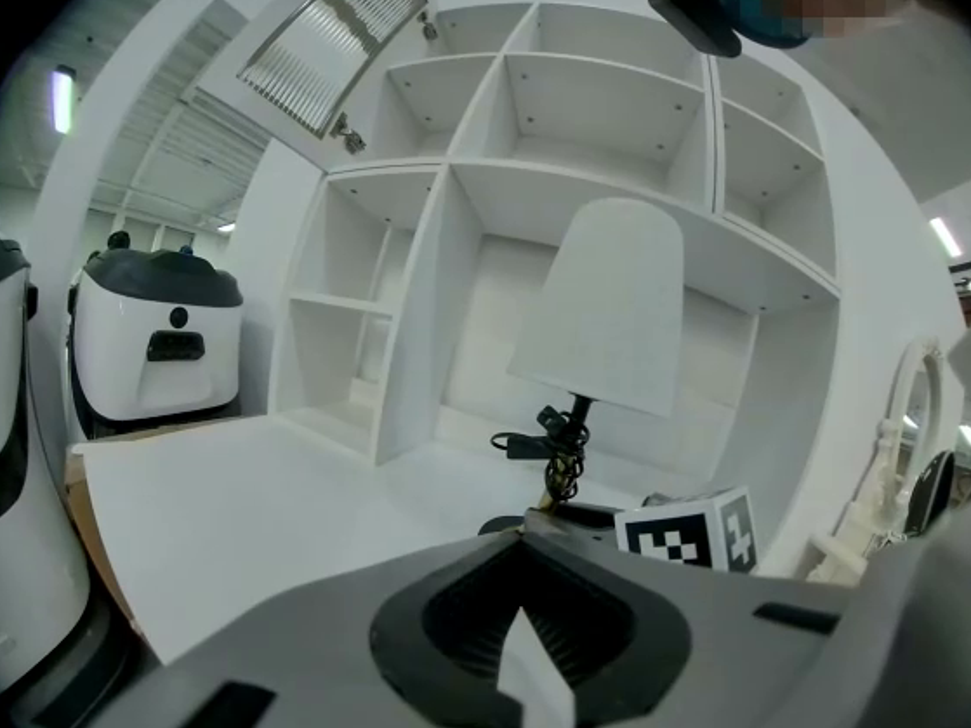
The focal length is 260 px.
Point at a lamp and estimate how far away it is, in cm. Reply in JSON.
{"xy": [601, 310], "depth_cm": 18.0}
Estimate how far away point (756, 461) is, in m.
0.422
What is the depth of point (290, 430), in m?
0.407
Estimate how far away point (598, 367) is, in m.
0.180
